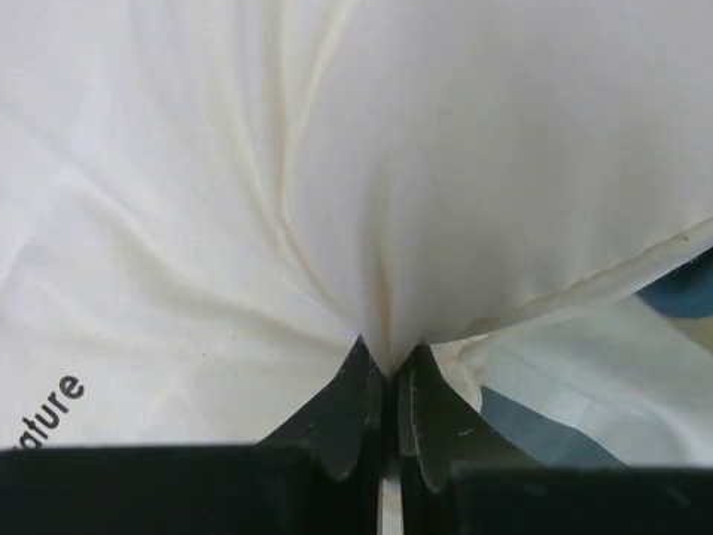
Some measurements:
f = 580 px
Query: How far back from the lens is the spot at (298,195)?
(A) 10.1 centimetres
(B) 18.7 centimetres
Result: (B) 18.7 centimetres
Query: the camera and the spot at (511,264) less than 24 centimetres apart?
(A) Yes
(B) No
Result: (A) Yes
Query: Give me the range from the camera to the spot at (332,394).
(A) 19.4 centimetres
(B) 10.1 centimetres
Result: (B) 10.1 centimetres
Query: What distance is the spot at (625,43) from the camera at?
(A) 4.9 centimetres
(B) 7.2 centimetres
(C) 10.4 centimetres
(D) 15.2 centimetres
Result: (D) 15.2 centimetres
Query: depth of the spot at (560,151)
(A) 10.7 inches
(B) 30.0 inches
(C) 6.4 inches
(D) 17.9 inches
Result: (C) 6.4 inches
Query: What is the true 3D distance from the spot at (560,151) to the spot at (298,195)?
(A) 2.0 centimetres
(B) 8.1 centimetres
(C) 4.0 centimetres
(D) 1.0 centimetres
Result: (B) 8.1 centimetres
